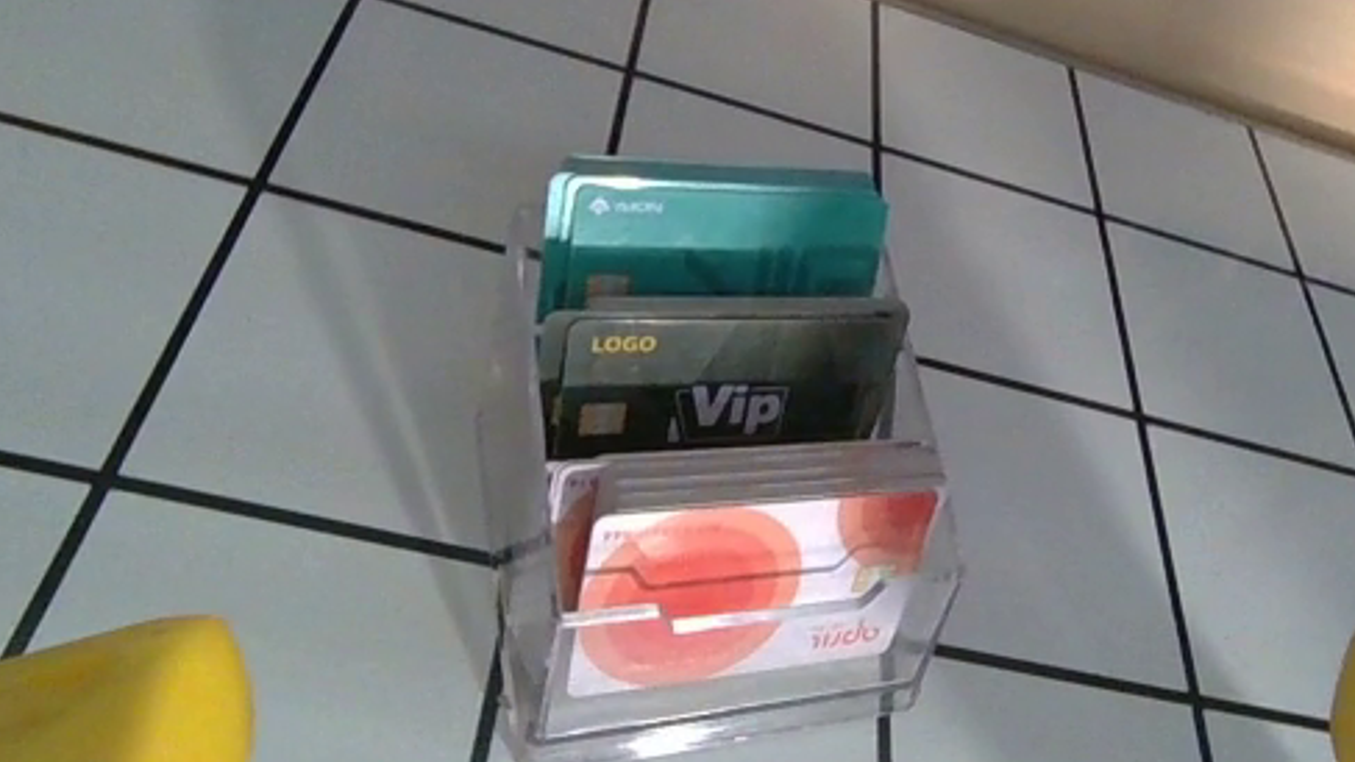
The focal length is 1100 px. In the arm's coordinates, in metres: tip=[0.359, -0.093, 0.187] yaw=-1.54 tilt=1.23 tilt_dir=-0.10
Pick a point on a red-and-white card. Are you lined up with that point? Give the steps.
Red-and-white card: pixel (752, 579)
Where the gripper would land, going straight down: below the picture
Error right in the picture ≈ 0.044 m
Error up in the picture ≈ 0.082 m
Picture right, in the arm's axes = (cos(yaw), sin(yaw)) = (cos(-1.54), sin(-1.54)) = (0.031, -1.000)
Picture up, in the arm's axes = (-sin(yaw), cos(yaw)) = (1.000, 0.031)
Move = error right · picture right + error up · picture up = 0.044 · (0.031, -1.000) + 0.082 · (1.000, 0.031) = (0.083, -0.041) m
New position = tip + move = (0.359, -0.093) + (0.083, -0.041) = (0.442, -0.134) m
Distance to move = √(0.083² + (-0.041)²) = 0.093 m
Lined up (within 0.02 m)? 0.093 ≥ 0.02, so no
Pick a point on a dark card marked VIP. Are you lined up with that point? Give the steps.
Dark card marked VIP: pixel (724, 379)
Where the gripper would land, going straight down: below the picture
Error right in the picture ≈ 0.030 m
Error up in the picture ≈ 0.126 m
Picture right, in the arm's axes = (cos(yaw), sin(yaw)) = (cos(-1.54), sin(-1.54)) = (0.031, -1.000)
Picture up, in the arm's axes = (-sin(yaw), cos(yaw)) = (1.000, 0.031)
Move = error right · picture right + error up · picture up = 0.030 · (0.031, -1.000) + 0.126 · (1.000, 0.031) = (0.127, -0.026) m
New position = tip + move = (0.359, -0.093) + (0.127, -0.026) = (0.486, -0.119) m
Distance to move = √(0.127² + (-0.026)²) = 0.130 m
Lined up (within 0.02 m)? 0.130 ≥ 0.02, so no
